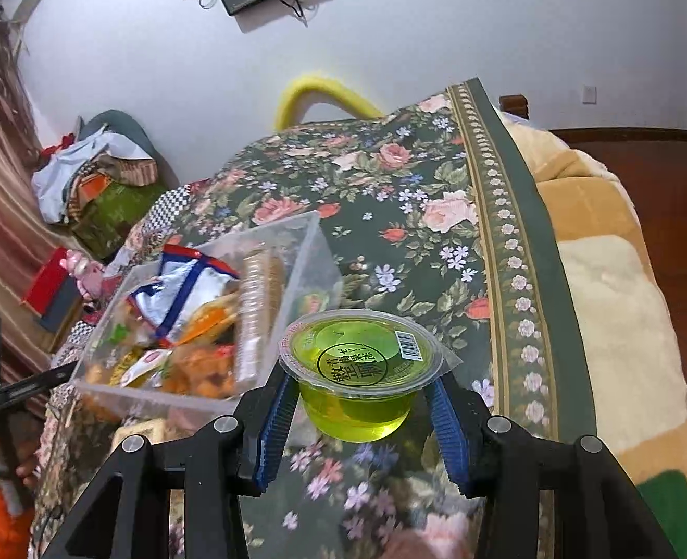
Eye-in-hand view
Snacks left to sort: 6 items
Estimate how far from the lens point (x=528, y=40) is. approx. 886 millimetres
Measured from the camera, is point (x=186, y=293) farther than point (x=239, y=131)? no
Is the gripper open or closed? The gripper is partly open, with its jaws closed around an item.
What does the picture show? A gripper holds a green jelly cup above a dark floral cloth, next to a clear plastic bin of packaged snacks.
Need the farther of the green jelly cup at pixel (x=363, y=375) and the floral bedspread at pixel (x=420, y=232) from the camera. the floral bedspread
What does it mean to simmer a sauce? Cook it gently just below boiling
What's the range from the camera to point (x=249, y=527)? approx. 152 millimetres
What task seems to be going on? The gripper seems to be moving a snack into or out of a clear bin.
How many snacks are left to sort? There are 6 items left to sort.
